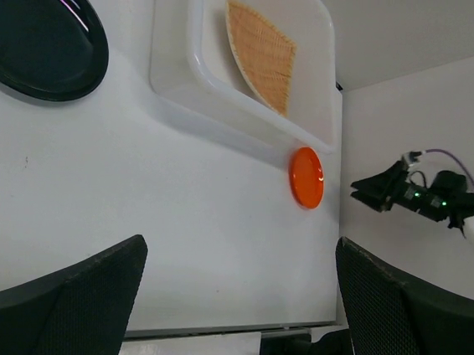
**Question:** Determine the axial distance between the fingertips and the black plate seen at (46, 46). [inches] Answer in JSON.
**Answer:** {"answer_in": 10}

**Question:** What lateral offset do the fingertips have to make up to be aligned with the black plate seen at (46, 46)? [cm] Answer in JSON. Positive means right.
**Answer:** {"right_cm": -21}

